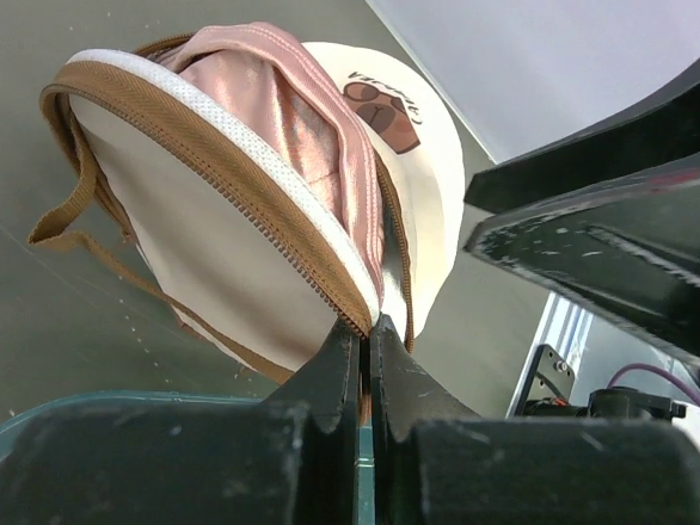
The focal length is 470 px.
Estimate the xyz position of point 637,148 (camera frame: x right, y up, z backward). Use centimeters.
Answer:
(10.6, 4.2, -16.8)

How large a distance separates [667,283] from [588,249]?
0.090ft

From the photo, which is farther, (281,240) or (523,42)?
(523,42)

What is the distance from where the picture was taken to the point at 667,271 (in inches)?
5.47

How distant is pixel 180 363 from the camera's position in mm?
327

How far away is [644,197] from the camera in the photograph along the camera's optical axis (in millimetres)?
127

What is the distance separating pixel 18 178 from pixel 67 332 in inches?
3.96

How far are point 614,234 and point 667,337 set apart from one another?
0.038 m

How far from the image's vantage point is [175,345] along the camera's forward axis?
32.8 centimetres

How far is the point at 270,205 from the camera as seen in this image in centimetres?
10.8

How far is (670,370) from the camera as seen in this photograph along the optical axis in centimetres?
72.5

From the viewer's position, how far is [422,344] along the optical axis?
45.1 cm

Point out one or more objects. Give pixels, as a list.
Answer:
- brown zipper band (203,159)

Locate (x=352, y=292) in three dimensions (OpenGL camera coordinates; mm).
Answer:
(1, -7, -115)

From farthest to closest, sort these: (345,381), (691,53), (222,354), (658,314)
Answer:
(691,53) → (222,354) → (658,314) → (345,381)

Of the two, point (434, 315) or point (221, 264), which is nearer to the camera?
point (221, 264)

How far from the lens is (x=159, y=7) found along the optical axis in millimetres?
364

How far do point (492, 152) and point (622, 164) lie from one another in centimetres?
43.9
